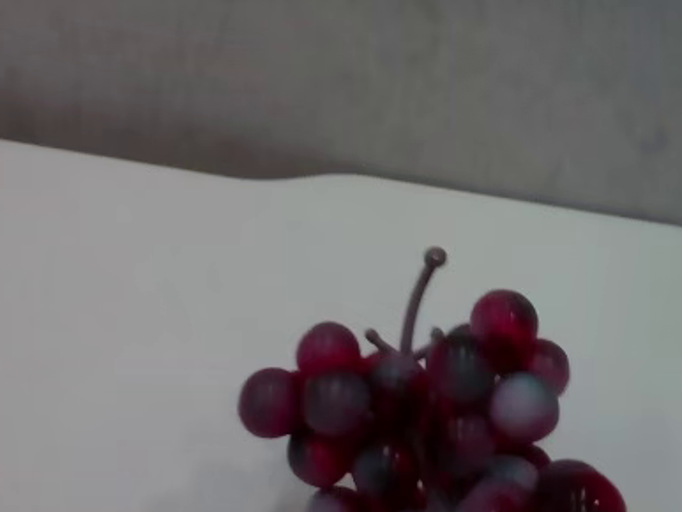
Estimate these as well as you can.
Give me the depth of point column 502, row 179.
Roughly 0.514 m from the viewpoint.

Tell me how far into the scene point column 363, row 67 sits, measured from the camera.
Depth: 0.498 m.

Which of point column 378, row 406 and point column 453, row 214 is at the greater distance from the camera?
It would be point column 453, row 214.

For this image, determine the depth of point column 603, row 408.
Its depth is about 0.379 m.

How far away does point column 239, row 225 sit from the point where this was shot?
0.470 m or so.

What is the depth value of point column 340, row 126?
It's roughly 0.517 m from the lens.

